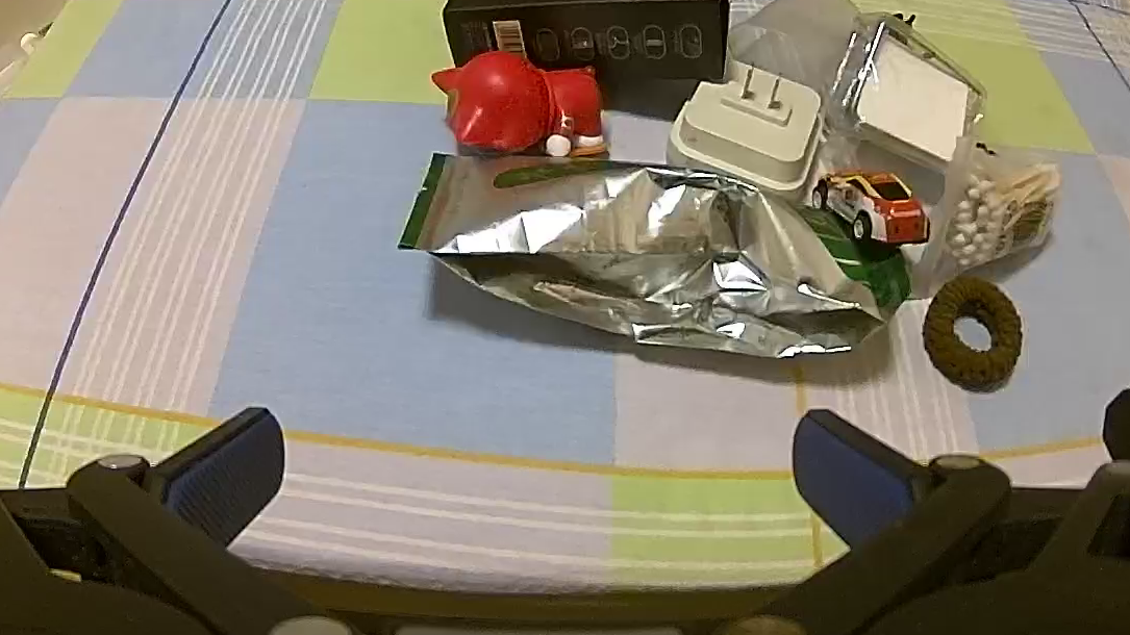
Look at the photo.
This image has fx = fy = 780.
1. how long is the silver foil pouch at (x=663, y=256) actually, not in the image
Best guess, 18 centimetres.
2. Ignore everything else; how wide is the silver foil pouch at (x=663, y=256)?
About 6 centimetres.
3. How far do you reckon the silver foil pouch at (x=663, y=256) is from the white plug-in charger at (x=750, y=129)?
Approximately 8 centimetres.
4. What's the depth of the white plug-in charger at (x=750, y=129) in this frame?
Depth: 31 centimetres.
